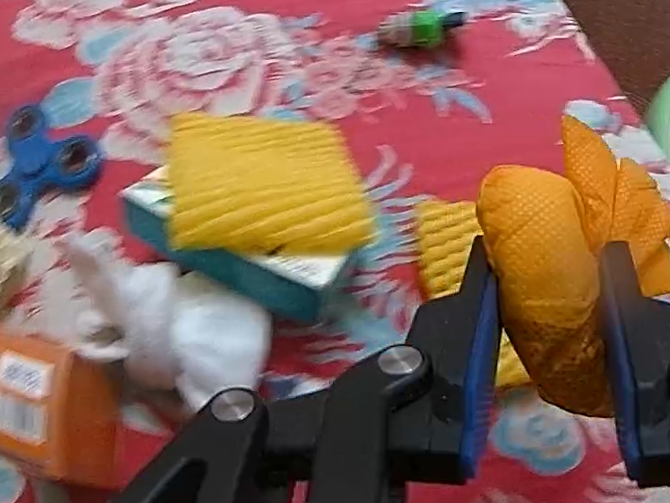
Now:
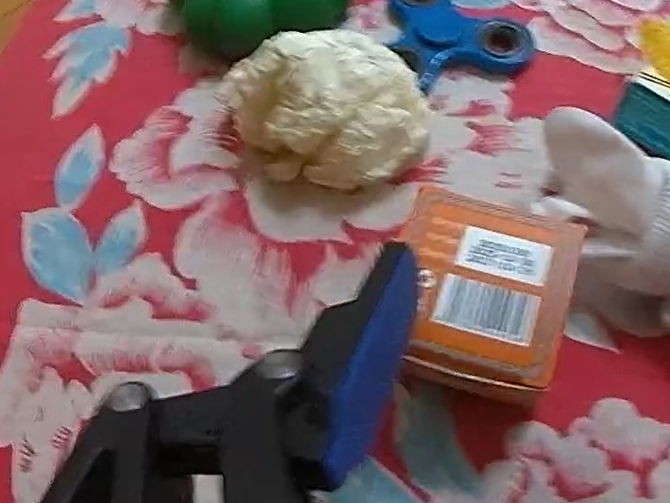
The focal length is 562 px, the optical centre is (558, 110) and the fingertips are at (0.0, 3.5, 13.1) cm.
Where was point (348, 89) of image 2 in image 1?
out of view
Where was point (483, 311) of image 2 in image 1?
[14, 418]
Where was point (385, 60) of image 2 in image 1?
out of view
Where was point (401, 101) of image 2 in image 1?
out of view
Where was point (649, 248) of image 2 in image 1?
[133, 353]
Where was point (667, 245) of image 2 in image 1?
[143, 349]
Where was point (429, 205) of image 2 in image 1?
out of view
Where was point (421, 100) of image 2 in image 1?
[7, 235]
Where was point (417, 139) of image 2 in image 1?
[7, 270]
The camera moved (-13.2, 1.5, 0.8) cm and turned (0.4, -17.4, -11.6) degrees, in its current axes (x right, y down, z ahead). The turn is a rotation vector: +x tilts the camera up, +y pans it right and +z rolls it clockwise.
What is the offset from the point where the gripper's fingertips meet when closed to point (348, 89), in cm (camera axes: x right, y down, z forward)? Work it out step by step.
In image 1: out of view, so can't triangulate
Depth by eye ≈ 16.8 cm
Right of the camera ≈ -6.6 cm
Down from the camera ≈ -0.7 cm
From the fingertips = (right, down, depth) - fingertips = (-6.6, -0.7, 16.8) - (0.0, 3.5, 13.1) = (-6.6, -4.2, 3.7) cm
Between the fingers? no
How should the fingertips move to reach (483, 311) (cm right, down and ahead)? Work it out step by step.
In image 1: (14, 418)
Lens distortion: too large to triangulate
Depth by eye ≈ 12.1 cm
Right of the camera ≈ -1.7 cm
Down from the camera ≈ 4.6 cm
From the fingertips = (right, down, depth) - fingertips = (-1.7, 4.6, 12.1) - (0.0, 3.5, 13.1) = (-1.7, 1.1, -1.0) cm
Between the fingers? yes
